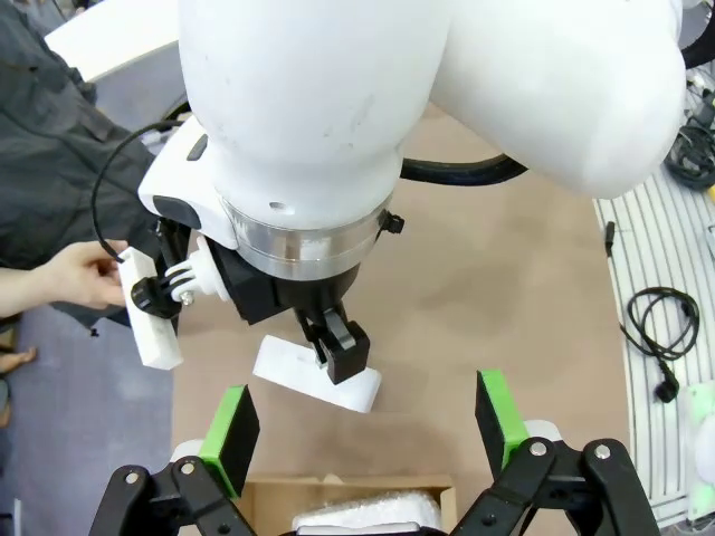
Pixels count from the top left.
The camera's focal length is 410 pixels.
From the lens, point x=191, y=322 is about 54 cm away.
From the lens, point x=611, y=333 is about 44 cm away.
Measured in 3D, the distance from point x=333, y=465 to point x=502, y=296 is 29 cm.
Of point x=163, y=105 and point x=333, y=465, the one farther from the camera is point x=163, y=105.
